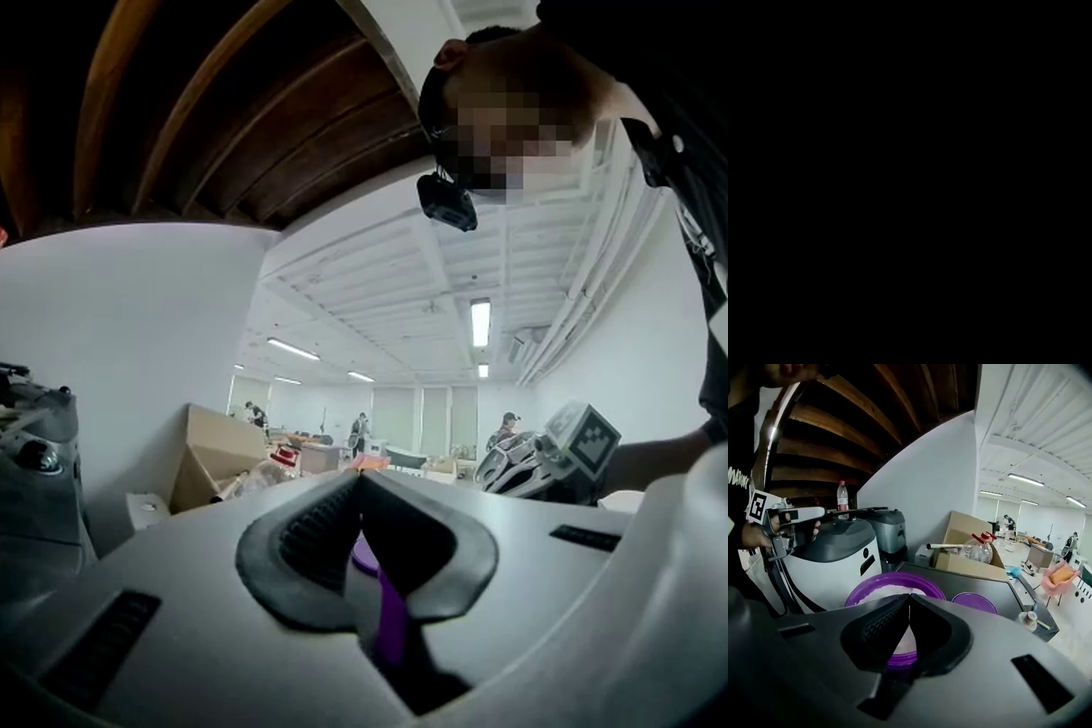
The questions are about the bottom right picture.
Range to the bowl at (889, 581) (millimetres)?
The camera is 223 millimetres from the bowl at (889, 581).
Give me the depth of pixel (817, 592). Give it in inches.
Pixel (817, 592) sits about 12.2 inches away.
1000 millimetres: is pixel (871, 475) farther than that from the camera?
yes
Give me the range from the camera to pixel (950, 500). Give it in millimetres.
Roughly 1185 millimetres from the viewpoint.
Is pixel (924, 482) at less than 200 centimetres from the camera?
yes
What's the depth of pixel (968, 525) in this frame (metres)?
It's roughly 1.140 metres from the lens.
